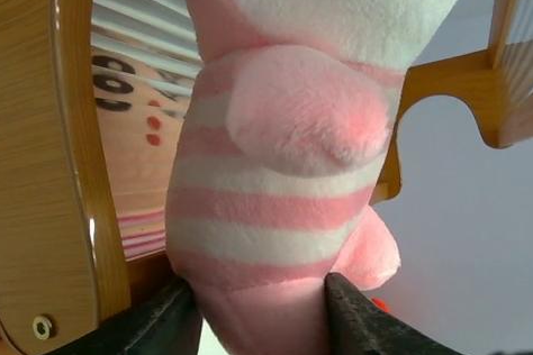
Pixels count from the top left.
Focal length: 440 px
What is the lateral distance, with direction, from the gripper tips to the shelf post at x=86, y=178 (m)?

left 0.040 metres

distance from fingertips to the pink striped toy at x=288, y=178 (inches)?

2.1 inches

